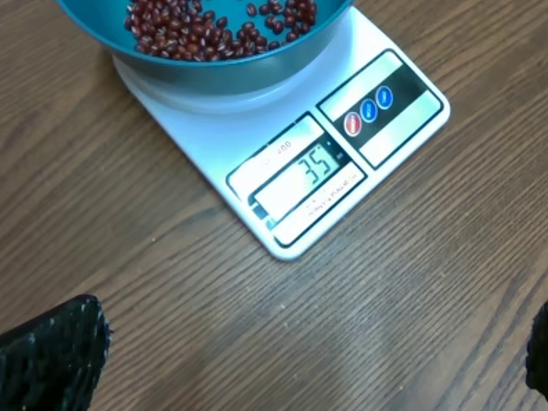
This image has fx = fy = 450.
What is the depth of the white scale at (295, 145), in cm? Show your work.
Real size ≈ 14.9 cm
Edges: (197, 166), (366, 20)
Size in pixels = √((366 − 197)² + (166 − 20)²) = 223 px
Depth = focal length × real size / size in pixels = 450 × 14.9 / 223 = 30.1 cm
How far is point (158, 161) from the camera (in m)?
0.287
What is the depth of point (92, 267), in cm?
26.1
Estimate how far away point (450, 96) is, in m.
0.317
